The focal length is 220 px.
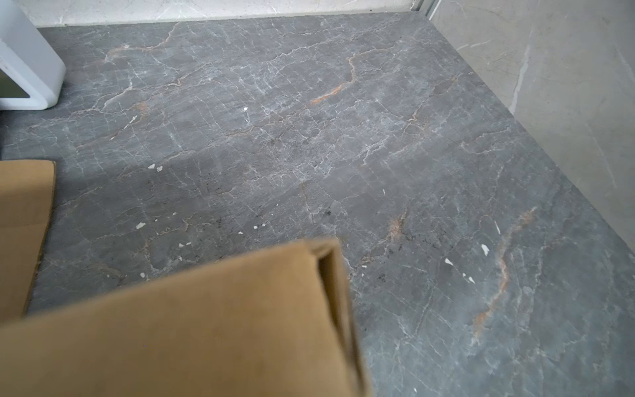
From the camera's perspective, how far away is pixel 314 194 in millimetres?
222

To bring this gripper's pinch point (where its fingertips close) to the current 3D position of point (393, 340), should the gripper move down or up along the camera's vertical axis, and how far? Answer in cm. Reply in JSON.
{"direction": "down", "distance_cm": 5.5}

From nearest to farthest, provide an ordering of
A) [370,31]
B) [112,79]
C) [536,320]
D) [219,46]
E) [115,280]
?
[115,280]
[536,320]
[112,79]
[219,46]
[370,31]

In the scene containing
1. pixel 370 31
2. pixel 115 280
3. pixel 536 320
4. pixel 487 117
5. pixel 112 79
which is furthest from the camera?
pixel 370 31

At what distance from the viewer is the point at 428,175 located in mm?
254

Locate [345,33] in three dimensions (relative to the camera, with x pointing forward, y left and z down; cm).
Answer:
(34.6, -6.5, -24.2)

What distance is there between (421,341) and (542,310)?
131 millimetres

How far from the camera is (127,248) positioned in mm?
176

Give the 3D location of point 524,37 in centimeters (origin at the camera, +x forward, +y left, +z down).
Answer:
(33.8, -33.6, -23.0)

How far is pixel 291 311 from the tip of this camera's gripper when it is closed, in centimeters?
4.4

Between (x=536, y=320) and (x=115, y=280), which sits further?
(x=536, y=320)

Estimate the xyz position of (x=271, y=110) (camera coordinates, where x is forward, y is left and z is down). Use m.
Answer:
(0.257, 0.038, -0.096)

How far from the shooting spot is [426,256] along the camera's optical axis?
21.2 centimetres

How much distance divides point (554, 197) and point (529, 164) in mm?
45

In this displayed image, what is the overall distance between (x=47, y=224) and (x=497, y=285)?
0.392 meters

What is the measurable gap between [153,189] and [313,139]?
0.162m

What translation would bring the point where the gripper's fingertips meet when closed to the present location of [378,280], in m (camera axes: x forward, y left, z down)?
(0.101, -0.067, 0.016)

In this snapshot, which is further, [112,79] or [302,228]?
[112,79]

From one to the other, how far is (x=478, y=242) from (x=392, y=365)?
0.147 meters

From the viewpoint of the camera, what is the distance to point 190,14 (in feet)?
1.048

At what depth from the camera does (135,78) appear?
247 mm

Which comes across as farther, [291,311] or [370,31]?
[370,31]

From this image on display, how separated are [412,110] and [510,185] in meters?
0.144

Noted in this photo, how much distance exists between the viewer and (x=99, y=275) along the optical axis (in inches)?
6.52

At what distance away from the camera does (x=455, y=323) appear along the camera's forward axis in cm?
19.1

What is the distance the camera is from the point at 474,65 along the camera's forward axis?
0.404m

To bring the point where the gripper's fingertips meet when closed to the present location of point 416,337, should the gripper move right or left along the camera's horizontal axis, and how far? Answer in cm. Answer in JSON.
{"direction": "right", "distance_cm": 9.4}
